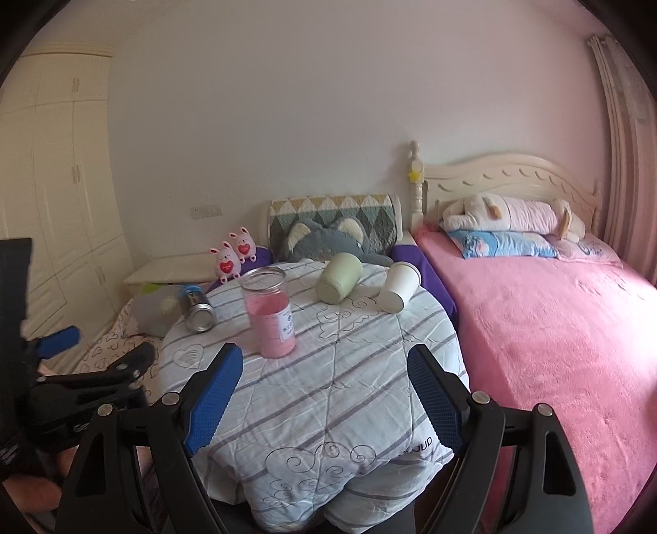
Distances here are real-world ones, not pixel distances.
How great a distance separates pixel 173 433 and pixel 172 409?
1.1cm

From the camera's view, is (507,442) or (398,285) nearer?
(507,442)

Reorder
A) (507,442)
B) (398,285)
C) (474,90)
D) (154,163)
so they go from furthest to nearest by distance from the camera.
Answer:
(154,163)
(474,90)
(398,285)
(507,442)

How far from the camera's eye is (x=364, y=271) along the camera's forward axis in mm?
643

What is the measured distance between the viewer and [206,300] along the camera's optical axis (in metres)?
0.48

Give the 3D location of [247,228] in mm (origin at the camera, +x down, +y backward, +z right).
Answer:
(-346, -1581, -498)

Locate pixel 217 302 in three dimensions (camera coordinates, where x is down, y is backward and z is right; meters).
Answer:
(0.050, -0.560, -0.250)

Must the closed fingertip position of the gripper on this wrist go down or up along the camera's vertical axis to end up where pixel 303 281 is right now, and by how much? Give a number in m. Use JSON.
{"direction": "up", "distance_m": 0.037}

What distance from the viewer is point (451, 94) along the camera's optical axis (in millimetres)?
1032

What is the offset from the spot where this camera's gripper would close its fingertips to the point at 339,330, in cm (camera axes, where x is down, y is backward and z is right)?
(5.1, -31.3, 2.7)

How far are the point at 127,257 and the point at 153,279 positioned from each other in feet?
2.43

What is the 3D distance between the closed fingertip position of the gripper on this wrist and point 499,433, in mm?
93

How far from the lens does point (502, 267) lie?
0.91m

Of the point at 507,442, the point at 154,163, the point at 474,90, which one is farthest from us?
the point at 154,163

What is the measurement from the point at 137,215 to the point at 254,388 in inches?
79.98

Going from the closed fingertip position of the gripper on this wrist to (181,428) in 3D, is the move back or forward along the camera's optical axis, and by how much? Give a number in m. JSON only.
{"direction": "back", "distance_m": 0.067}

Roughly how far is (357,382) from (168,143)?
1881mm

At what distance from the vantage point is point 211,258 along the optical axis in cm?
160.0

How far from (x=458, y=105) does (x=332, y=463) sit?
166.9cm

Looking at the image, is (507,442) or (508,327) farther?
(508,327)

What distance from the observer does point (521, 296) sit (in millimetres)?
706

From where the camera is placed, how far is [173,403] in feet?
0.23

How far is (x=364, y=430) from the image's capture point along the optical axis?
26.0 centimetres

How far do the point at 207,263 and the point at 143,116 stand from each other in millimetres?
1293

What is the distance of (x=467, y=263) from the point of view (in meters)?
0.98

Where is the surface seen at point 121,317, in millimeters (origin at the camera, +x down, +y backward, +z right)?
(239, -1269, -1342)

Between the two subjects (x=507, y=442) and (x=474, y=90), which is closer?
(x=507, y=442)
